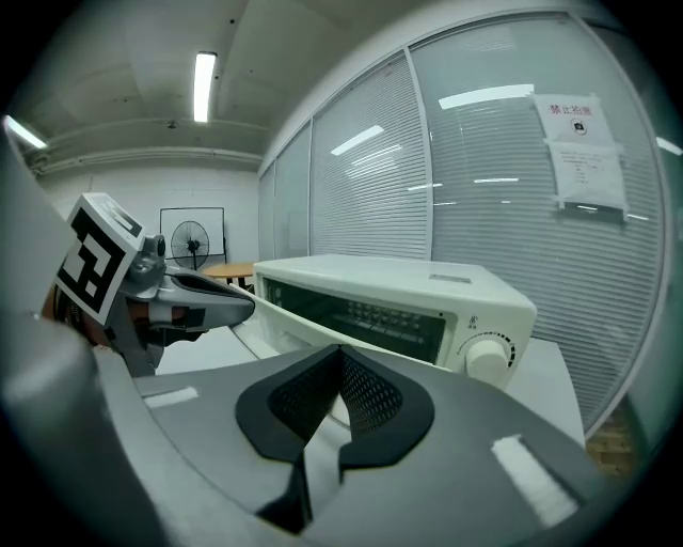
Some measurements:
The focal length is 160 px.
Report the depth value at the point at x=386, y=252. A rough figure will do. Somewhere near 86 cm.
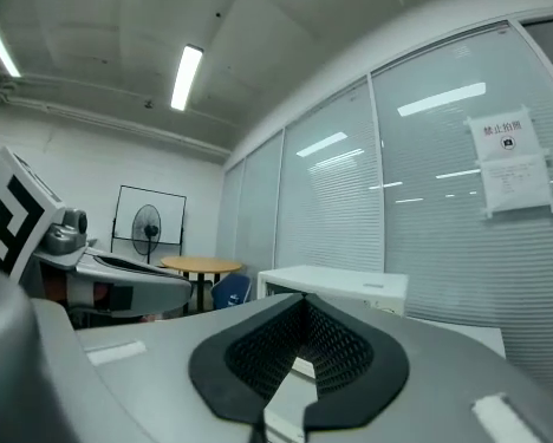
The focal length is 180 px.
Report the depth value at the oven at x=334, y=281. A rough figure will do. Somewhere near 44 cm.
